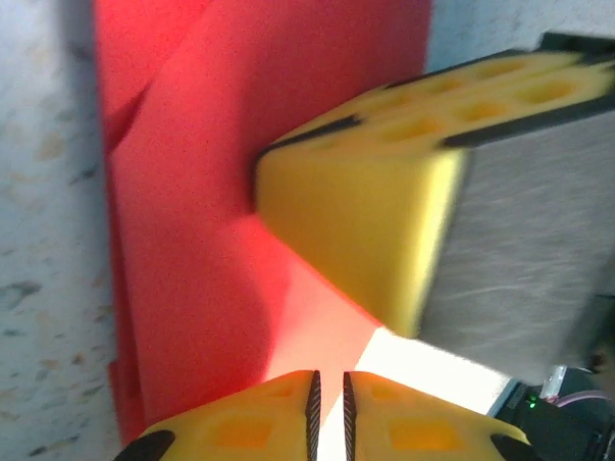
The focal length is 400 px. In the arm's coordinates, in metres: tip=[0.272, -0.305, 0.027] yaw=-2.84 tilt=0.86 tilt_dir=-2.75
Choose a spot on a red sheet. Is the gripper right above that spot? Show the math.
Red sheet: pixel (220, 311)
Going straight down, the gripper lands at: (280, 357)
Gap right in the image ≈ -0.015 m
Gap up in the image ≈ 0.022 m
Image right, in the arm's axes = (cos(yaw), sin(yaw)) = (cos(-2.84), sin(-2.84)) = (-0.955, -0.297)
Image up, in the arm's axes = (-sin(yaw), cos(yaw)) = (0.297, -0.955)
Move = gap right × image right + gap up × image up = -0.015 × (-0.955, -0.297) + 0.022 × (0.297, -0.955) = (0.021, -0.017) m
Goal = tip + move = (0.272, -0.305) + (0.021, -0.017) = (0.293, -0.322) m
Distance to move = √(0.021² + (-0.017)²) = 0.027 m
Lined up (within 0.02 m)? 0.027 ≥ 0.02, so no
